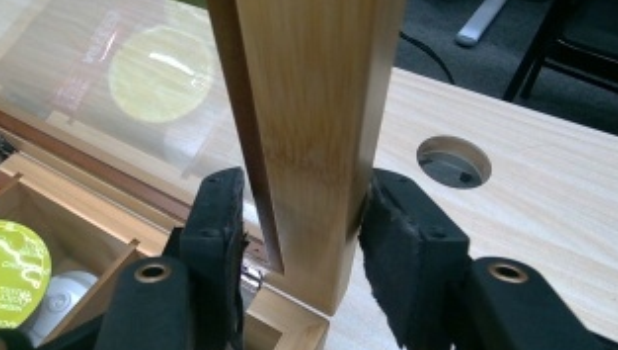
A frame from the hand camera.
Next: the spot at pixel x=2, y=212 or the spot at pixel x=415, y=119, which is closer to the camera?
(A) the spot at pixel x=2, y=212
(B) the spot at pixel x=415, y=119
A
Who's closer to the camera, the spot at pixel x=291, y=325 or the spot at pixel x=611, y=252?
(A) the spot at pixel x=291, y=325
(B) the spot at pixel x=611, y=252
A
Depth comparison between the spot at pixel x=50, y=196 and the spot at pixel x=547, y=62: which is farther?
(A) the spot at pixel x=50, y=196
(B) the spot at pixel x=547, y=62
B
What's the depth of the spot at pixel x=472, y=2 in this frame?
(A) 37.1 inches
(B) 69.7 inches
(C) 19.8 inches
B
